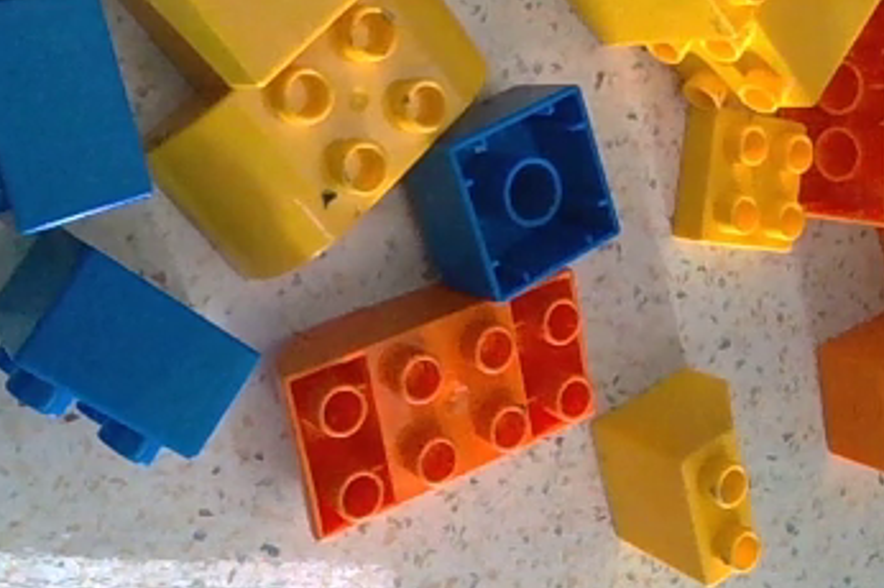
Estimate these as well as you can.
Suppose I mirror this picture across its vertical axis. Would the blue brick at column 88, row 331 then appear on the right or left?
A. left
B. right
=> B
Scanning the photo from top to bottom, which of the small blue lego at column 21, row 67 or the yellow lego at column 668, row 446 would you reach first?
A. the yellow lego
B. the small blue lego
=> B
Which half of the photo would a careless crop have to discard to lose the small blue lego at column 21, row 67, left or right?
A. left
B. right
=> A
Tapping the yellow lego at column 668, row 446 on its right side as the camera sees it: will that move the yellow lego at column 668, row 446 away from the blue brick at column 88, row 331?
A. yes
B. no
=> B
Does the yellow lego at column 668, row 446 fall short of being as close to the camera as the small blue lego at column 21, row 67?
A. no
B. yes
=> B
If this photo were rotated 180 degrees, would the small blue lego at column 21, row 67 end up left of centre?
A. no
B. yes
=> A
